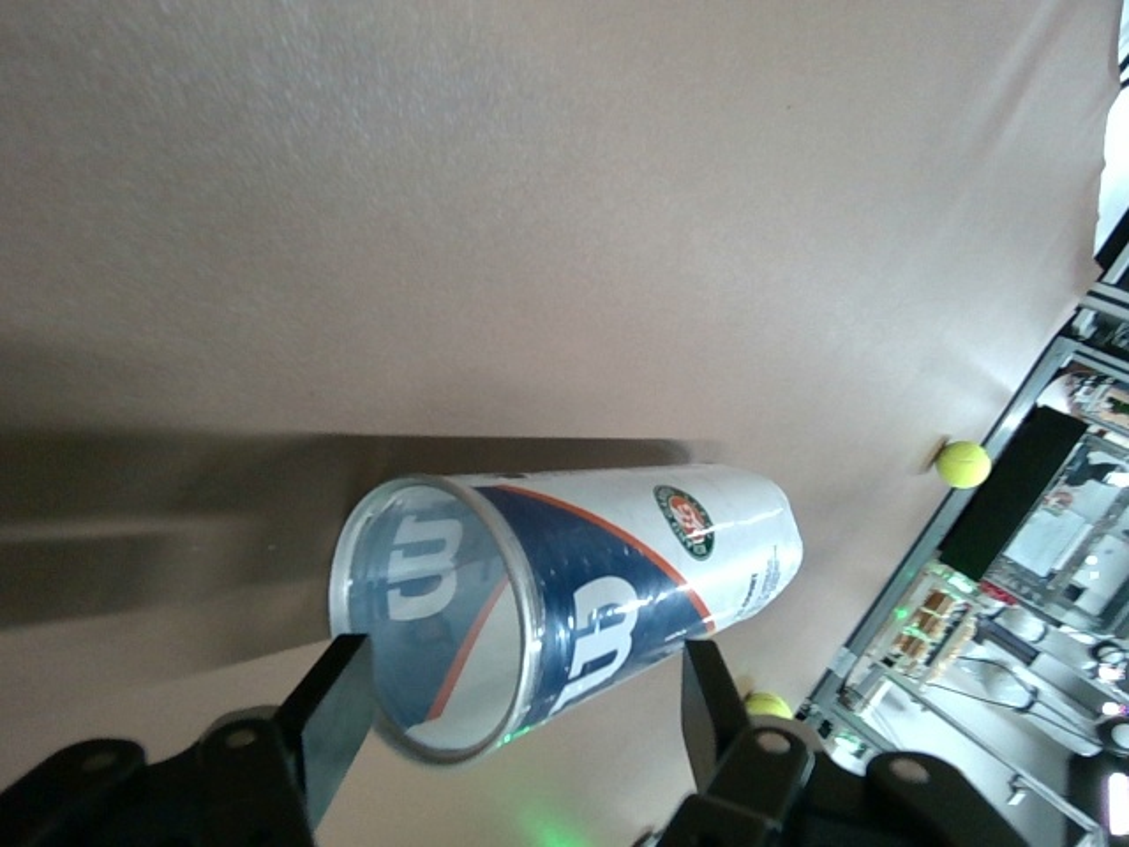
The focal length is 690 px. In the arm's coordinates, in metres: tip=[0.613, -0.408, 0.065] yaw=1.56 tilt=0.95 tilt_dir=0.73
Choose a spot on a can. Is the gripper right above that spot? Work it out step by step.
Can: at (574, 574)
Where the gripper would land: (527, 689)
Error right in the image: about 0.023 m
Error up in the image: about 0.017 m
Image right, in the arm's axes = (cos(yaw), sin(yaw)) = (cos(1.56), sin(1.56)) = (0.011, 1.000)
Image up, in the arm's axes = (-sin(yaw), cos(yaw)) = (-1.000, 0.011)
Move = error right * image right + error up * image up = 0.023 * (0.011, 1.000) + 0.017 * (-1.000, 0.011) = (-0.017, 0.023) m
Target = tip + move = (0.613, -0.408) + (-0.017, 0.023) = (0.596, -0.385) m
Length of the move = sqrt((-0.017)^2 + 0.023^2) = 0.029 m
Lined up (within 0.02 m)? 0.029 >= 0.02, so no
